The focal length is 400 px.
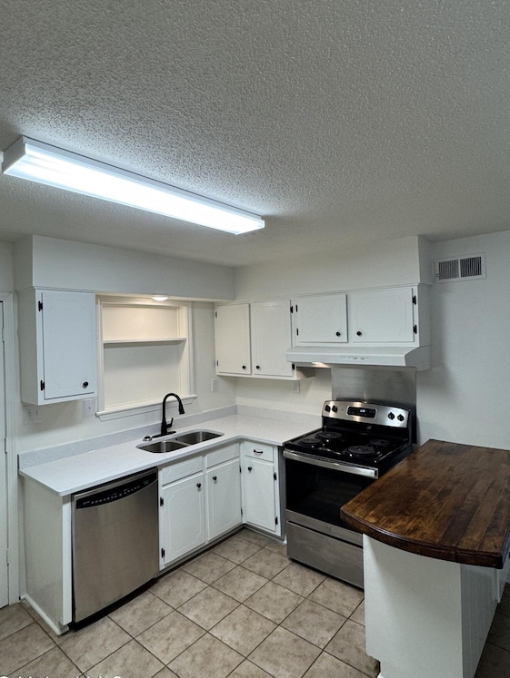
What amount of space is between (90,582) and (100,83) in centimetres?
266

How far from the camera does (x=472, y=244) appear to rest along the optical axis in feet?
9.30

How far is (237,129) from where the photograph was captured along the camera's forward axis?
1260 millimetres

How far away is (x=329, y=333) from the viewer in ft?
10.6

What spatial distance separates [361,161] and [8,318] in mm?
2416

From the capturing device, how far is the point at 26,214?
2050 mm

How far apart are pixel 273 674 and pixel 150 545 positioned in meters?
1.13

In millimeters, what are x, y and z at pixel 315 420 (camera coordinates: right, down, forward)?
(560, 750, 3674)

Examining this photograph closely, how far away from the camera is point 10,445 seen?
2.68 meters

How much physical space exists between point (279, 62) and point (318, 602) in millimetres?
2926

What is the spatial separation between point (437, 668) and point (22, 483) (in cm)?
262

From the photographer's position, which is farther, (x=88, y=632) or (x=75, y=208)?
(x=88, y=632)

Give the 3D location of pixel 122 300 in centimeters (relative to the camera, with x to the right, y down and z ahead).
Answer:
(-112, -32, 337)

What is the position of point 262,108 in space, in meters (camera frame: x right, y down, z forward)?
(0.02, -0.67, 1.14)

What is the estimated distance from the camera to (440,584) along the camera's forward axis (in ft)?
5.84

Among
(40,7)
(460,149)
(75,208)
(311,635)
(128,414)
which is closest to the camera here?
(40,7)

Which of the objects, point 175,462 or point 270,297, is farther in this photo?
point 270,297

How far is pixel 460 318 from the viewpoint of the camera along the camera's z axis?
290 centimetres

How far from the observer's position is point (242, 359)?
12.8 feet

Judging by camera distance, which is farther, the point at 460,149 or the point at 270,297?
the point at 270,297

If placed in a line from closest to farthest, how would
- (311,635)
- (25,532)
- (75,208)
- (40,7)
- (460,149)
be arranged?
(40,7) < (460,149) < (75,208) < (311,635) < (25,532)

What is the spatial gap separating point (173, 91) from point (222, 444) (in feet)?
8.99

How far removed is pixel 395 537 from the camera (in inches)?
66.2
